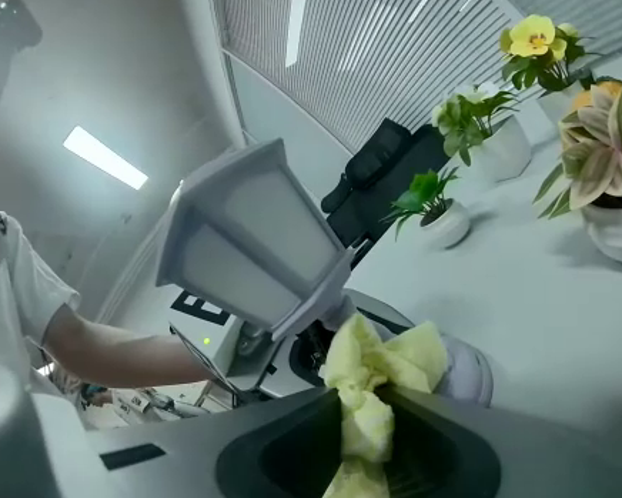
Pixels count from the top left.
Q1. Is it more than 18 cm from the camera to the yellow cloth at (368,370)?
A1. Nope

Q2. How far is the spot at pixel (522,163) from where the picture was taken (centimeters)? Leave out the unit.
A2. 19.6

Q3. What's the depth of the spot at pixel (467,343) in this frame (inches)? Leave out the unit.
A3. 4.2

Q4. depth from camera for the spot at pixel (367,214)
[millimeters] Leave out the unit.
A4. 1021

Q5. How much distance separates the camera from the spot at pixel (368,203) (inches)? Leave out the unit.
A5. 39.7

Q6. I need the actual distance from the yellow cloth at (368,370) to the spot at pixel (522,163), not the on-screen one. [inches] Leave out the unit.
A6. 12.8

